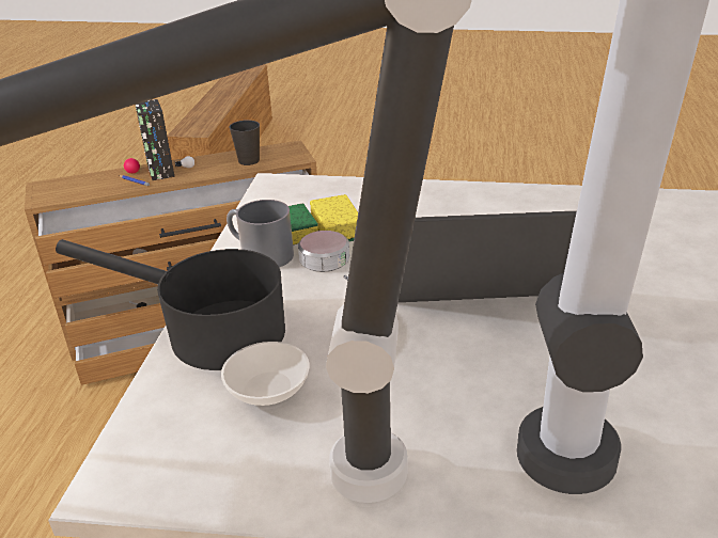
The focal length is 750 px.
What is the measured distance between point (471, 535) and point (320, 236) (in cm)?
61.7

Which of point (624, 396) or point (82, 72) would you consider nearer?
point (82, 72)

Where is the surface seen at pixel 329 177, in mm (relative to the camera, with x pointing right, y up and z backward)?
(-60, 188, -1550)

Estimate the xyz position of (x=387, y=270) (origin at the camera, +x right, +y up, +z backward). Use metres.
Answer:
(0.026, -0.001, -0.695)

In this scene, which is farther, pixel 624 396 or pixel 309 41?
pixel 624 396

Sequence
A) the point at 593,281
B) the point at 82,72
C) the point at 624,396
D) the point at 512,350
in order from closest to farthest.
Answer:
the point at 82,72 < the point at 593,281 < the point at 624,396 < the point at 512,350

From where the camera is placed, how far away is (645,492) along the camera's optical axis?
83.6cm

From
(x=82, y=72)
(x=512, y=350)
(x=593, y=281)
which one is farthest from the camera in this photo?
(x=512, y=350)

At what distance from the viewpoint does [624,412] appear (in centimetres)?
94.4

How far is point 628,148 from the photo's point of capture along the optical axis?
637 mm

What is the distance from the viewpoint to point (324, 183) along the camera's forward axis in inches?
60.25

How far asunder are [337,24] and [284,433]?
0.541m

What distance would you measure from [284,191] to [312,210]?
0.488 ft

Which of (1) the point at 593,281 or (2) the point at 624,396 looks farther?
(2) the point at 624,396

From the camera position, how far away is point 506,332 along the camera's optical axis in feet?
3.588

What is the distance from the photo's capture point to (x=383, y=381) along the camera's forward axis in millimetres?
752

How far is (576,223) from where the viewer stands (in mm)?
712

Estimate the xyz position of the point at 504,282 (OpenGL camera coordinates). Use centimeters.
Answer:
(22.1, -2.0, -112.9)

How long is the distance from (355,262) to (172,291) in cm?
48.6

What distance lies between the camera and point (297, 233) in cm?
131.6

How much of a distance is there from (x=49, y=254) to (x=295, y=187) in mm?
756

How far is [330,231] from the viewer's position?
1.294 meters

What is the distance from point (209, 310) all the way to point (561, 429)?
1.897 feet
